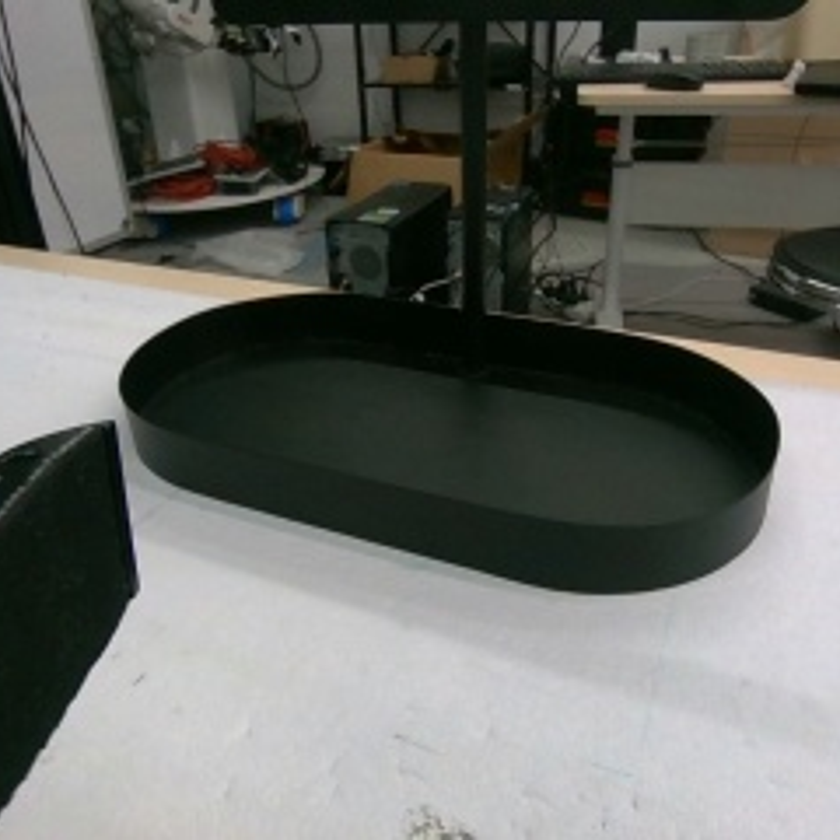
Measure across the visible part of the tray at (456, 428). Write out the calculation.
Real span ~ 28.3 cm
Edge pixels: (120, 376), (768, 494)
Span in the image = sqrt((768 - 120)**2 + (494 - 376)**2) = 659 px
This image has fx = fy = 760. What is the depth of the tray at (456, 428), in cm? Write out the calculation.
Depth = focal length * real span / span in the image = 760 * 28.3 / 659 = 32.6 cm
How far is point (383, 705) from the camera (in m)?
0.223
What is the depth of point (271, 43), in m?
3.122
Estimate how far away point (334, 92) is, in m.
3.274
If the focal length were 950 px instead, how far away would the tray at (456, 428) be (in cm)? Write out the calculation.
Depth = focal length * real span / span in the image = 950 * 28.3 / 659 = 40.8 cm
